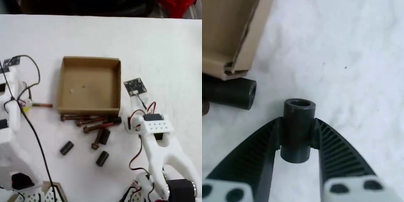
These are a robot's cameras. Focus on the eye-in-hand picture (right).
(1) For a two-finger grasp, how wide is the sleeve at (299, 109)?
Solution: 1.6cm
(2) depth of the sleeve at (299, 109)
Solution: 11.1cm
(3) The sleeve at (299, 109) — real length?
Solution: 3.8cm
